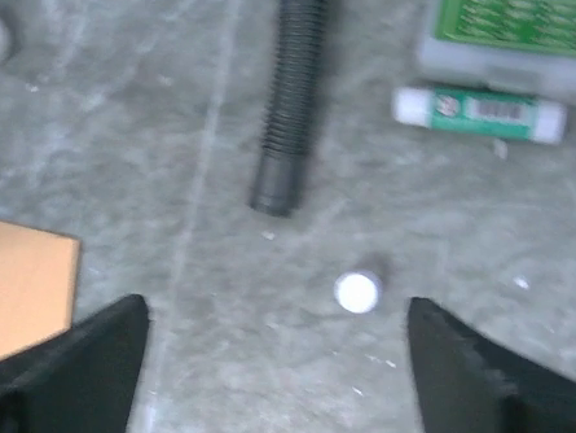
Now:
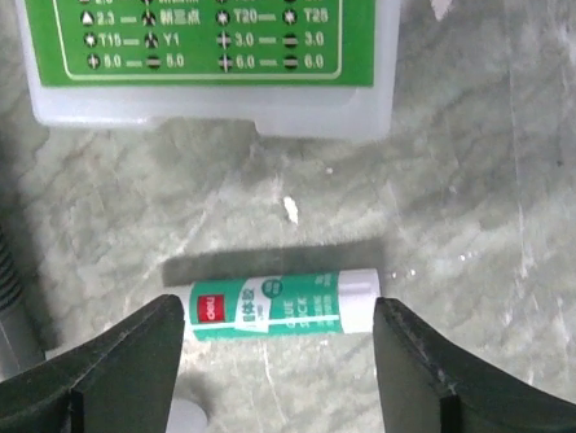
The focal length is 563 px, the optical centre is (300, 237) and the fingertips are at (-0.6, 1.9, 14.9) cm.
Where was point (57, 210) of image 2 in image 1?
[347, 112]
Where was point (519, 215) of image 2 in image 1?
out of view
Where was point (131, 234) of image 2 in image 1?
[390, 140]
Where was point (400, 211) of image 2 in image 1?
[571, 168]
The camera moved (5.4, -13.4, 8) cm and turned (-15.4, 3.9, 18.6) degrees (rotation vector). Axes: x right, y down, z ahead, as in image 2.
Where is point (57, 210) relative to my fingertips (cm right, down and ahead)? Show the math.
In image 1: (347, 112)
Lens distortion: small
Corrected for the turn = (347, 112) rotated by (15.4, -3.9, -18.6) degrees = (239, -62)
Disparity in y = -62 − 210 = -272 px
Pixels from centre = -62 − 237 = -299 px
Depth = (focal length × move down − pixels from centre × move ahead) ÷ disparity = (563 × (-13.4) − (-299) × 8) ÷ (-272) = (-7544.2 − (-2392)) ÷ (-272) = -5152.2 ÷ (-272) = 18.9 cm
Right of the camera = (x − centre x) × depth ÷ focal length = (57 − 300) × 18.9 ÷ 563 = -8.2 cm
Down from the camera = (y − centre y) × depth ÷ focal length = (210 − 237) × 18.9 ÷ 563 = -0.9 cm
From the fingertips = (right, down, depth) − fingertips = (-8.2, -0.9, 18.9) − (-0.6, 1.9, 14.9) = (-7.6, -2.8, 4.0) cm
If I closed now, would that point be between the fingertips? no
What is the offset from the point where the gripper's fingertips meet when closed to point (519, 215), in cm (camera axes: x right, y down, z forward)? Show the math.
In image 1: out of view, so can't triangulate
Depth ≈ 17.2 cm
Right of the camera = (x − centre x) × depth ÷ focal length = (519 − 300) × 17.2 ÷ 563 = 6.7 cm
Down from the camera = (y − centre y) × depth ÷ focal length = (215 − 237) × 17.2 ÷ 563 = -0.7 cm
From the fingertips = (right, down, depth) − fingertips = (6.7, -0.7, 17.2) − (-0.6, 1.9, 14.9) = (7.3, -2.6, 2.3) cm
If I closed now, would that point be between the fingertips? no
